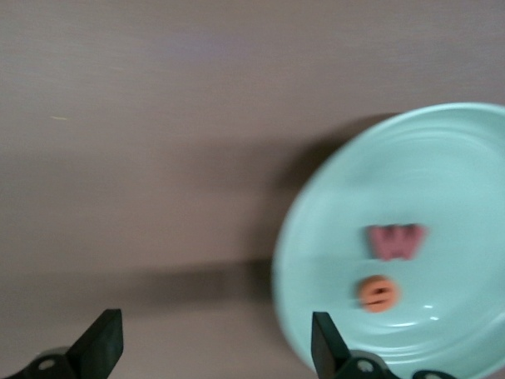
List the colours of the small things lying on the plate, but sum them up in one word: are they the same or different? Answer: Different
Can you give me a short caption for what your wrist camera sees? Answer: Two small toy pieces on a plate
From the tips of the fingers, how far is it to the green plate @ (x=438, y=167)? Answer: I'd put it at 16.2 centimetres.
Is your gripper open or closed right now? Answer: Open
